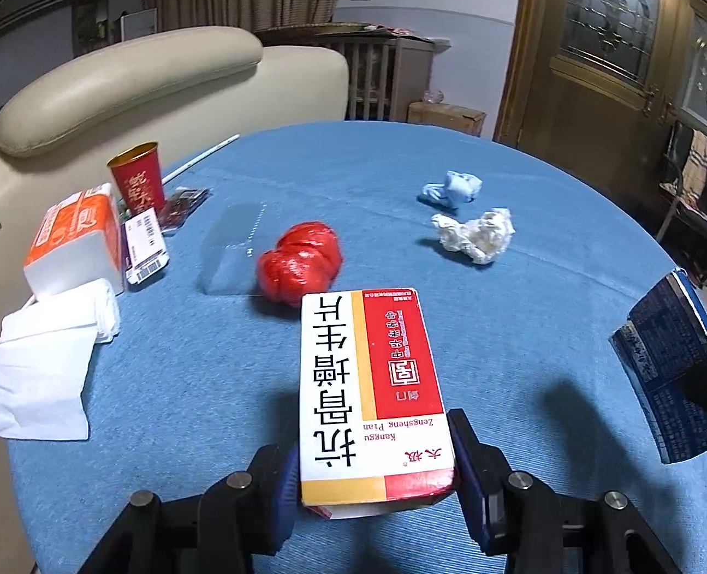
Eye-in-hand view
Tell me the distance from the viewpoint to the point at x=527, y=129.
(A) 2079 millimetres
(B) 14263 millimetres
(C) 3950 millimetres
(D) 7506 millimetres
A
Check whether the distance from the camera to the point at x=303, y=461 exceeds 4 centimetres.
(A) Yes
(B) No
A
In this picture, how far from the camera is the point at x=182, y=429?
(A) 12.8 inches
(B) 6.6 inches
B
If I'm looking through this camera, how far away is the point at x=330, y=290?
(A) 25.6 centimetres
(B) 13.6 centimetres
A
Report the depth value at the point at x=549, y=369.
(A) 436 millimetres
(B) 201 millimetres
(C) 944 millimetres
B
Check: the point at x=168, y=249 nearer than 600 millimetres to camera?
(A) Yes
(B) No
A
